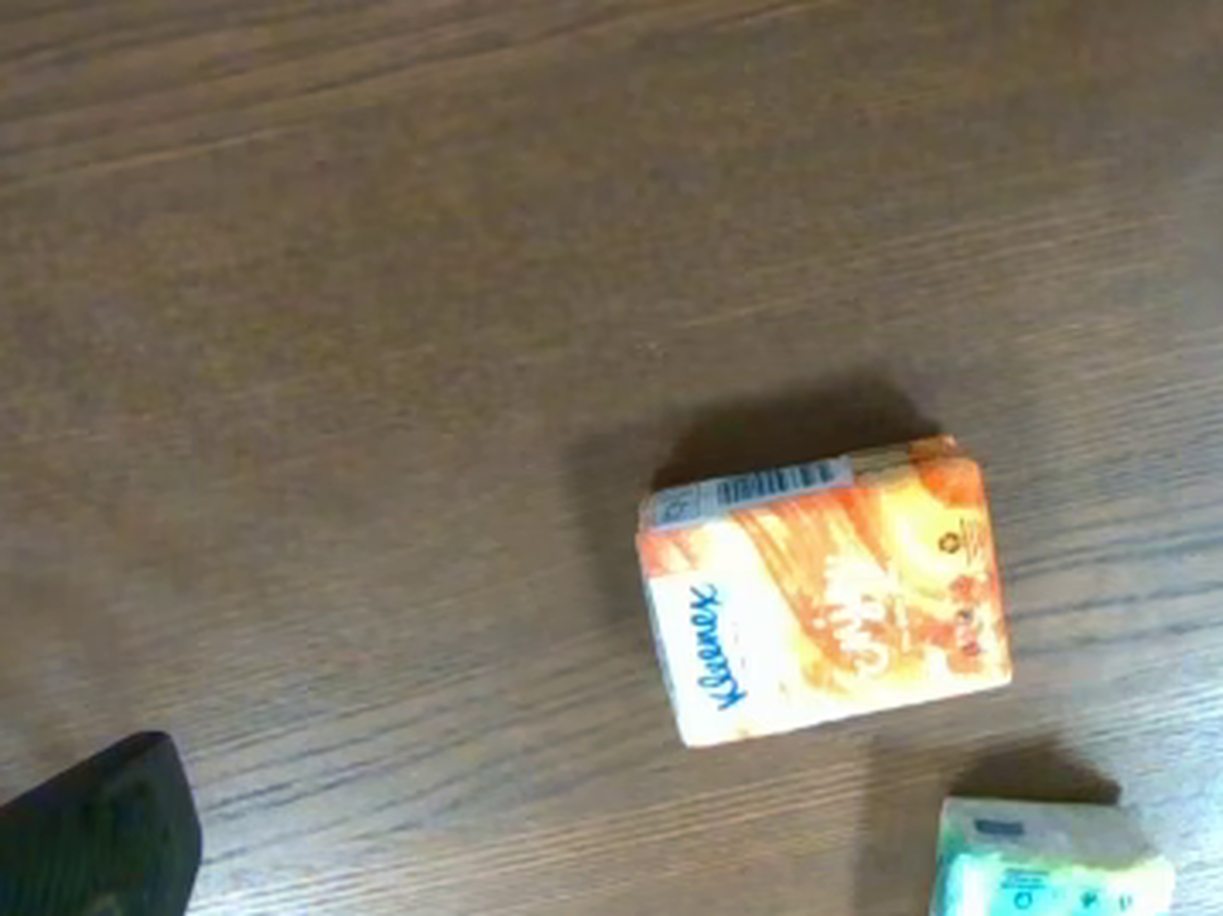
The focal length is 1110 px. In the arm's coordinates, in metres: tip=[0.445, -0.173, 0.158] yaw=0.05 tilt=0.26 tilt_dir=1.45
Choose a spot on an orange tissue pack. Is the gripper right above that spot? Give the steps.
Orange tissue pack: at (825, 589)
Going straight down, the gripper lands at: (711, 402)
Offset right in the image ≈ 0.024 m
Offset up in the image ≈ -0.036 m
Image right, in the arm's axes = (cos(yaw), sin(yaw)) = (cos(0.05), sin(0.05)) = (0.999, 0.050)
Image up, in the arm's axes = (-sin(yaw), cos(yaw)) = (-0.050, 0.999)
Move = offset right · image right + offset up · image up = 0.024 · (0.999, 0.050) + (-0.036) · (-0.050, 0.999) = (0.026, -0.035) m
New position = tip + move = (0.445, -0.173) + (0.026, -0.035) = (0.471, -0.208) m
Length of the move = √(0.026² + (-0.035)²) = 0.044 m
Lined up (within 0.02 m)? 0.044 ≥ 0.02, so no
